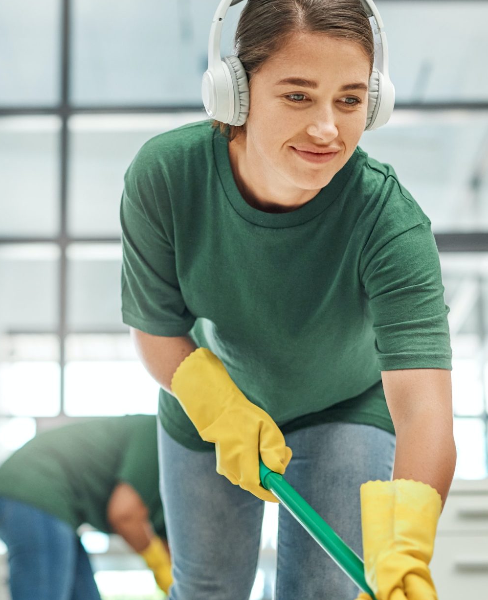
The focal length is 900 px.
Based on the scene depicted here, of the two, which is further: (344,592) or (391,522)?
(344,592)

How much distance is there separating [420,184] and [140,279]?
3045 mm

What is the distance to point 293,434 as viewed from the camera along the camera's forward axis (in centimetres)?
117

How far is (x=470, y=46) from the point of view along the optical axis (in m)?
4.17

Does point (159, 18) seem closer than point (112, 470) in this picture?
No

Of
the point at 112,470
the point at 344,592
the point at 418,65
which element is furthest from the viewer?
the point at 418,65

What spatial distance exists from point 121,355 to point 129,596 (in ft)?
5.28

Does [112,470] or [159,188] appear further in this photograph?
[112,470]

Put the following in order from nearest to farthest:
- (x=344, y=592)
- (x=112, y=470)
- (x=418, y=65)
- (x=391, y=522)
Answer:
(x=391, y=522) → (x=344, y=592) → (x=112, y=470) → (x=418, y=65)

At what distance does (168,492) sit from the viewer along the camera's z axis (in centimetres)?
122

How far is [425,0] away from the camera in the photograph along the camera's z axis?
13.7 ft

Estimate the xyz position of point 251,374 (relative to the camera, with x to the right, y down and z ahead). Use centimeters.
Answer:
(1, 10, 116)

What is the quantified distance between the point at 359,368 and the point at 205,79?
40cm

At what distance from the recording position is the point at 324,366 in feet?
3.64

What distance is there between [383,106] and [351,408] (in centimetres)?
38

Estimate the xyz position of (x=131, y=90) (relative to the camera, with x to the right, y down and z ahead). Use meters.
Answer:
(-0.52, -0.97, 4.18)

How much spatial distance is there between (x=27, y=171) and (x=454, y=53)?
2.02 meters

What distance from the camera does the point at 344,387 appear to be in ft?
3.73

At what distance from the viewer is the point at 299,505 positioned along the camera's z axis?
0.92 m

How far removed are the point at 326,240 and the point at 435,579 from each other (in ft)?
5.32

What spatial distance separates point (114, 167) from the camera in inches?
163

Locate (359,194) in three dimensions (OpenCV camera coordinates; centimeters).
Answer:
(13, -12, 102)

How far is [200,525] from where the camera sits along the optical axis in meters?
1.16
